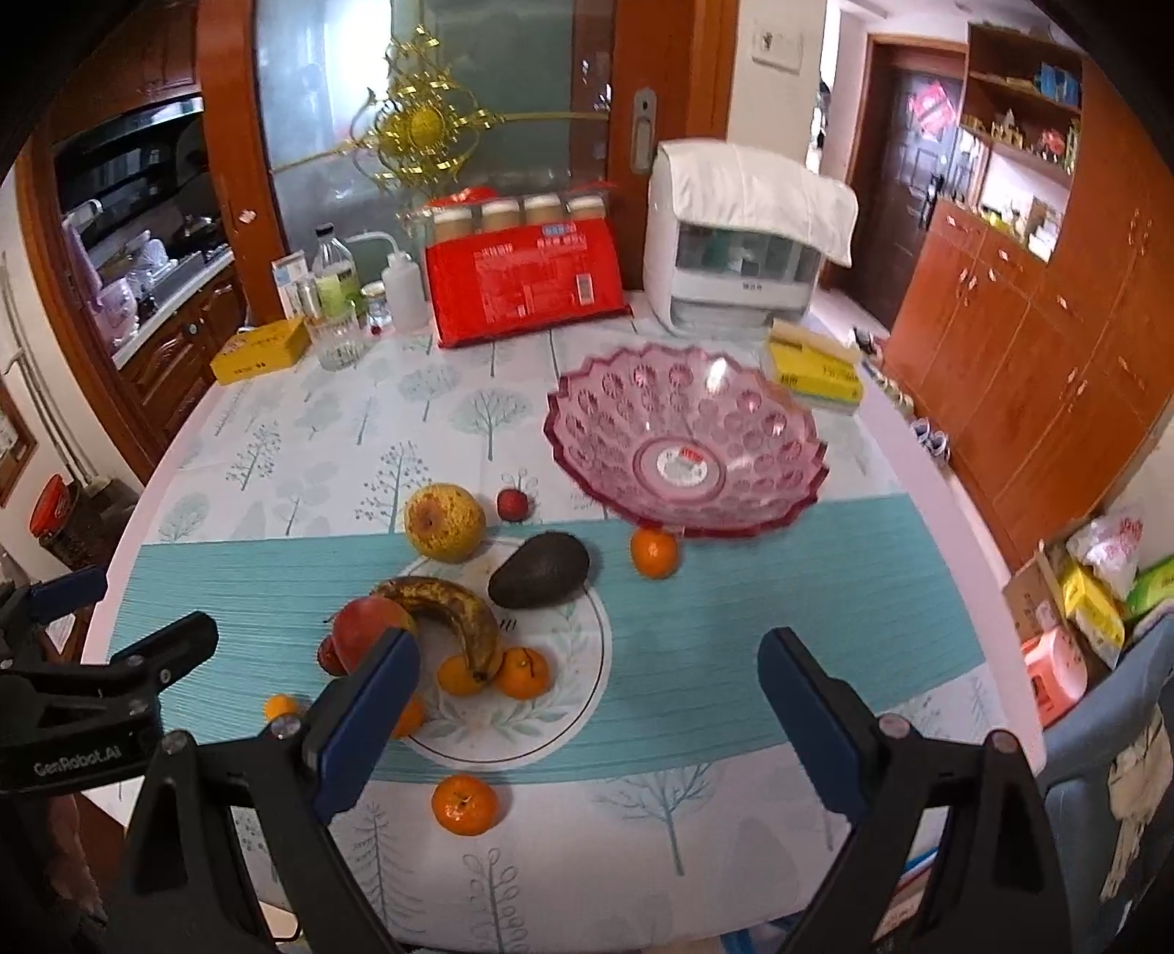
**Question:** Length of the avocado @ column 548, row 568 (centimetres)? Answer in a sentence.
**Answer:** In the real world, the longest dimension of the avocado @ column 548, row 568 is about 8 centimeters.

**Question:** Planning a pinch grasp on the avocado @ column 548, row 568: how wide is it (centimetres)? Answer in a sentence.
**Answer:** The real width of the avocado @ column 548, row 568 is roughly 5 centimeters.

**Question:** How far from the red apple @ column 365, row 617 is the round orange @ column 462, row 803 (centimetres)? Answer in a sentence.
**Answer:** The 3D distance between the round orange @ column 462, row 803 and the red apple @ column 365, row 617 comes to 15 centimeters.

